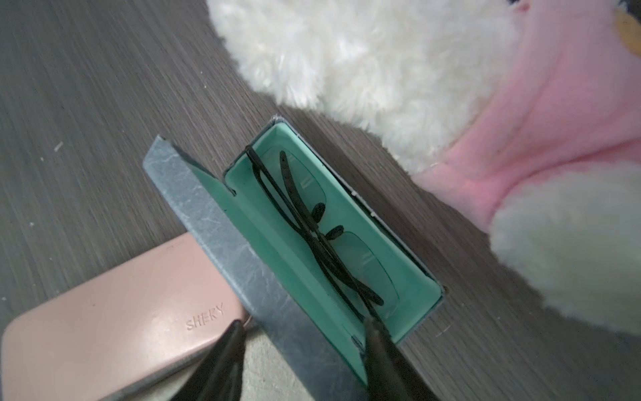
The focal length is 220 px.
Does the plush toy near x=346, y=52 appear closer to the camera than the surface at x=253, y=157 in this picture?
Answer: Yep
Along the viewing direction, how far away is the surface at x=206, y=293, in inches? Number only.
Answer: 5.5
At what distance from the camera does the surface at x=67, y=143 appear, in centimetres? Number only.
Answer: 21.3
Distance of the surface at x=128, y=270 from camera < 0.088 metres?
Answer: Nope
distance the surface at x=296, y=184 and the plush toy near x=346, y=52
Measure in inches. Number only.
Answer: 3.9
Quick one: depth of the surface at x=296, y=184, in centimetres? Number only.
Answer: 16.8
